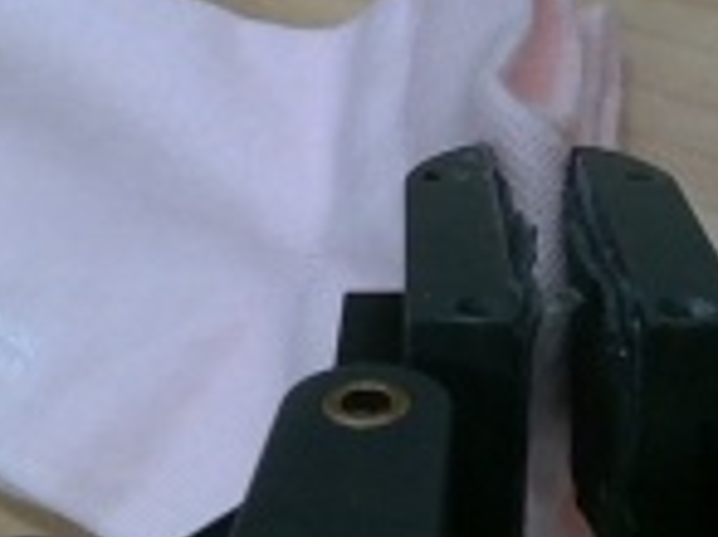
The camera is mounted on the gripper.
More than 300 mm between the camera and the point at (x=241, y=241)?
No.
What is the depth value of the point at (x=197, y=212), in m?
0.147 m.
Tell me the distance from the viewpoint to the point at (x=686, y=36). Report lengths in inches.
5.8 in.
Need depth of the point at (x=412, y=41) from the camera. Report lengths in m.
0.135 m.
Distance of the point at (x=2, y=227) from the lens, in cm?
17.0 cm.
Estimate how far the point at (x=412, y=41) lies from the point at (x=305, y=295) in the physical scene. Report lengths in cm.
3.5 cm.
